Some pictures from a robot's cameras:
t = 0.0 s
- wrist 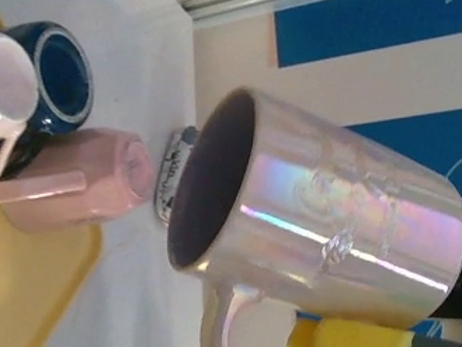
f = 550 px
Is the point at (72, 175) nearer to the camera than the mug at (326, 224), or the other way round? The mug at (326, 224)
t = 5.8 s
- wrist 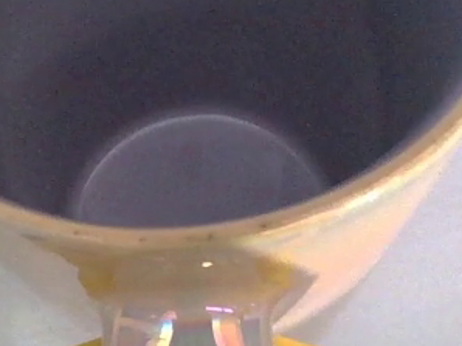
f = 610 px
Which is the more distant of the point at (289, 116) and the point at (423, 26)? The point at (289, 116)
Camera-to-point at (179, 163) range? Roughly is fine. 16cm
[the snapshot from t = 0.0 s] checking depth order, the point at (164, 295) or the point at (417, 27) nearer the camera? The point at (164, 295)
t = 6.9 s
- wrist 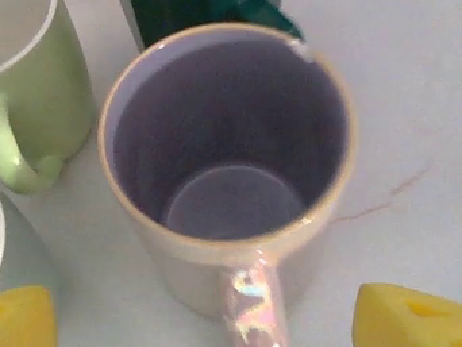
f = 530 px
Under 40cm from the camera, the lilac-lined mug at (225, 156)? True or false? True
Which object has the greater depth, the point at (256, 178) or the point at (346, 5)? The point at (346, 5)
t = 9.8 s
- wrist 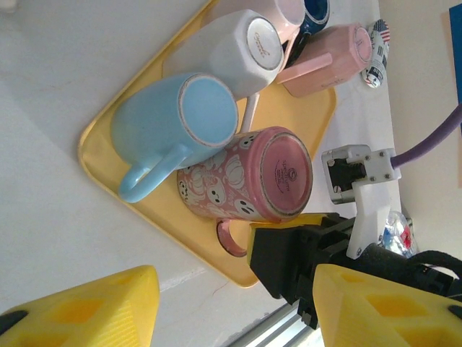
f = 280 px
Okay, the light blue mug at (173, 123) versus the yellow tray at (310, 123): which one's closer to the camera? The light blue mug
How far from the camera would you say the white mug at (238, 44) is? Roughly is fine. 23cm
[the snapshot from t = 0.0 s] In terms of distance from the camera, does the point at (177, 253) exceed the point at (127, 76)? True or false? False
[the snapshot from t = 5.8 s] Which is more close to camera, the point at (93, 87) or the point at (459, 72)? The point at (459, 72)
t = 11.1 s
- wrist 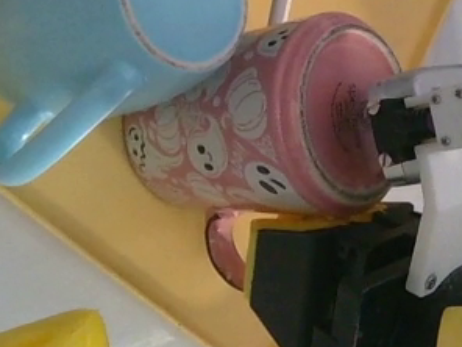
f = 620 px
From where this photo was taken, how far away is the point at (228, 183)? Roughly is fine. 26cm
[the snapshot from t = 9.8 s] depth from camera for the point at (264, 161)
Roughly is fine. 22cm
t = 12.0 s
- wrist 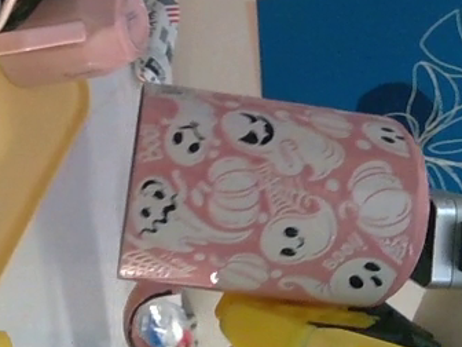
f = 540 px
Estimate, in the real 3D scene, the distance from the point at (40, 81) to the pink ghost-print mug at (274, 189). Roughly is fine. 30cm
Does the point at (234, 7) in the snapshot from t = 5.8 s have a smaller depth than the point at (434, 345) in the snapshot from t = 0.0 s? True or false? True
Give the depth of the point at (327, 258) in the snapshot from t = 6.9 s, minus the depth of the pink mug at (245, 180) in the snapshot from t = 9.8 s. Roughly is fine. 6cm
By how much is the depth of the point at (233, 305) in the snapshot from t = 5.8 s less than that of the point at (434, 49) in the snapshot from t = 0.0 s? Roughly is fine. 76cm
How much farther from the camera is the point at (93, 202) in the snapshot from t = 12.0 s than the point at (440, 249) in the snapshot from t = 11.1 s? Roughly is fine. 35cm
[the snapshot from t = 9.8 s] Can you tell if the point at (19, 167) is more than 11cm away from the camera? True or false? True
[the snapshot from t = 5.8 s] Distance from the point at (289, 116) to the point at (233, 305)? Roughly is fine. 9cm
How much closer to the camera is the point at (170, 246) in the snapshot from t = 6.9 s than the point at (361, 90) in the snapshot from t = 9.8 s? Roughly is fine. 44cm
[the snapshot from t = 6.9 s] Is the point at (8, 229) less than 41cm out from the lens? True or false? True
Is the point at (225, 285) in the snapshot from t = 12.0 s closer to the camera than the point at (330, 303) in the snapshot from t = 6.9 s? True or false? True
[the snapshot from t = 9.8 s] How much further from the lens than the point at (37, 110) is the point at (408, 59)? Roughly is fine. 47cm
